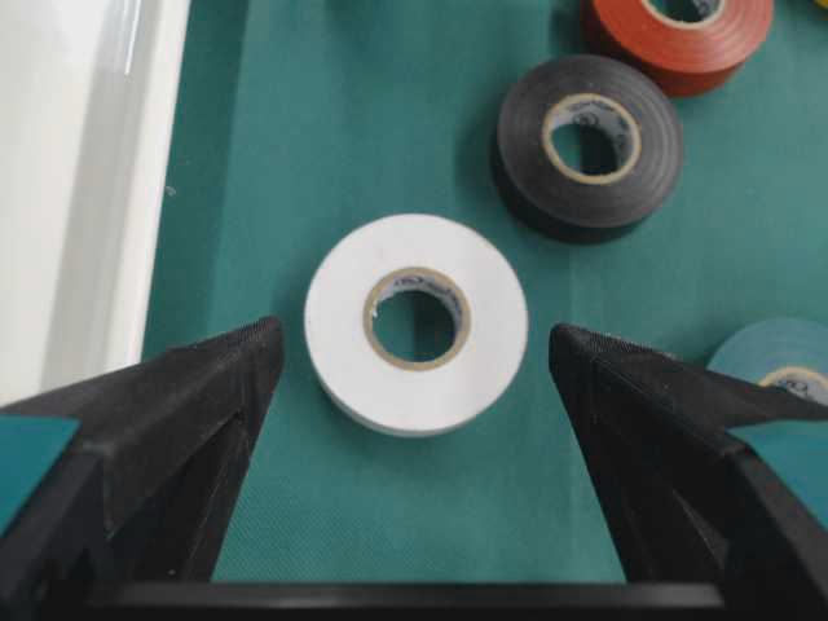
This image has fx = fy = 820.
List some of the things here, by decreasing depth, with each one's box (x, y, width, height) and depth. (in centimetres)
1. red tape roll: [582, 0, 192, 97], 31.5 cm
2. black tape roll: [493, 54, 190, 189], 30.3 cm
3. white plastic tray: [0, 0, 189, 404], 29.6 cm
4. blue tape roll: [708, 318, 120, 87], 28.3 cm
5. white tape roll: [305, 215, 223, 221], 28.3 cm

